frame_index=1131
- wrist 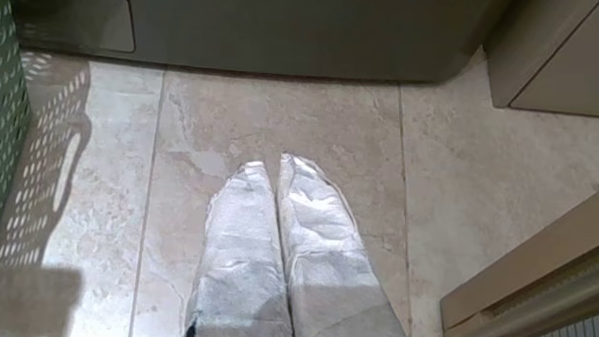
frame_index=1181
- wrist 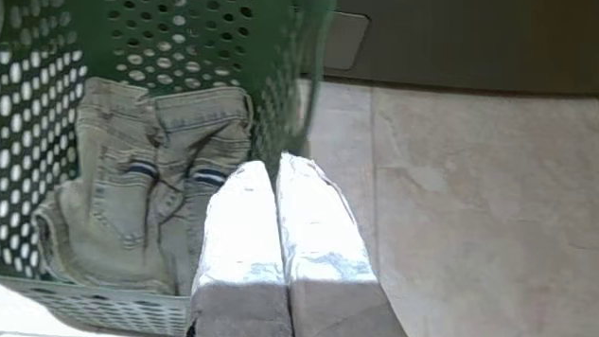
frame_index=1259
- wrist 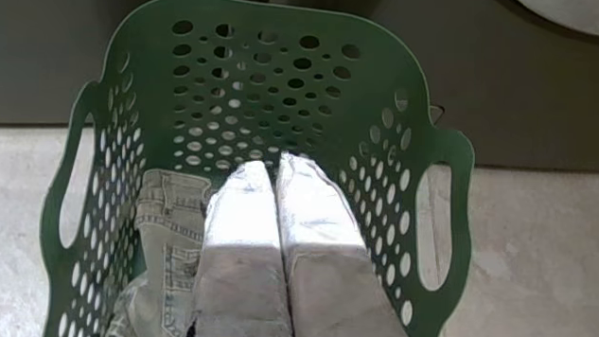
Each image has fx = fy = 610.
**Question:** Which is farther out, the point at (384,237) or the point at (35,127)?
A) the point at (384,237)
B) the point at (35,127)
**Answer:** B

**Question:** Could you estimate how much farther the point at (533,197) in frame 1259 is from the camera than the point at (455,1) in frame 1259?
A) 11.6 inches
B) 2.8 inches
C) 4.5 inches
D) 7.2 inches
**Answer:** A

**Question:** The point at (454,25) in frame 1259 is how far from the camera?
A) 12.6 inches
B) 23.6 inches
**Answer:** B

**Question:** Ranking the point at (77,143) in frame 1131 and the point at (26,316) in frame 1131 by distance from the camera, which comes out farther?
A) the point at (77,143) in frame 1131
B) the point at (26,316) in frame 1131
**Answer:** A

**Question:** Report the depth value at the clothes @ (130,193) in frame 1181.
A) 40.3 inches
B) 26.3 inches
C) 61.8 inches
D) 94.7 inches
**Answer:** B

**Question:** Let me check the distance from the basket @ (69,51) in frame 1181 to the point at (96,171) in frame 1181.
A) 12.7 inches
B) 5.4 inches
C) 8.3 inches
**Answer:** B

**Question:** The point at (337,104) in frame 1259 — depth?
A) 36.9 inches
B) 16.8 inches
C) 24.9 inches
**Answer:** C

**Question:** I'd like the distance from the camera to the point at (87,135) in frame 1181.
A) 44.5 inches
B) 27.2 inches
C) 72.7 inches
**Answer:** B

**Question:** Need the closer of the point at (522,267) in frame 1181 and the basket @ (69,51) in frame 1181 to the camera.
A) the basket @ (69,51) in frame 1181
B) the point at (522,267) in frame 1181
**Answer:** A

